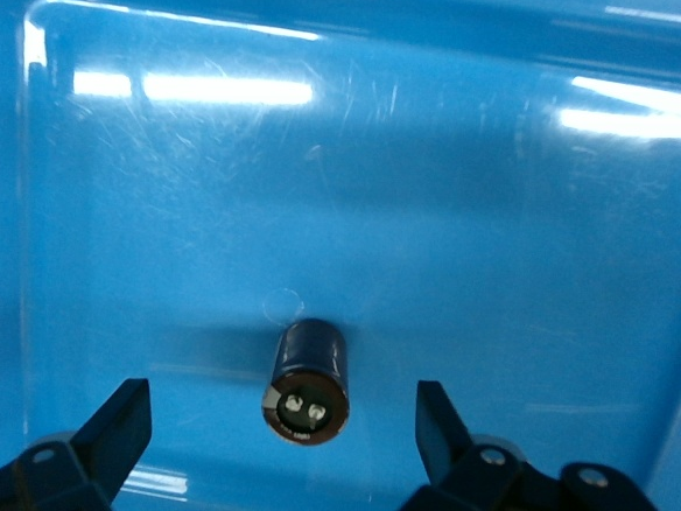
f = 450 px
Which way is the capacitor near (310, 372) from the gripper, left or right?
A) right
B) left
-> A)
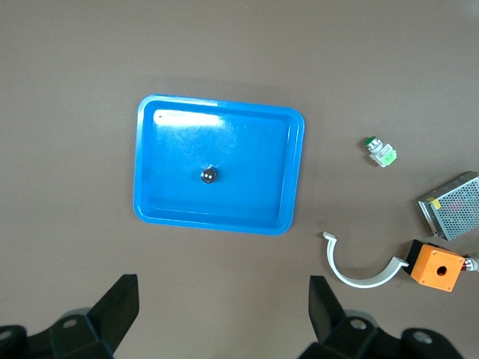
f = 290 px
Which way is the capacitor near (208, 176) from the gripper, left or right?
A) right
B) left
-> B)
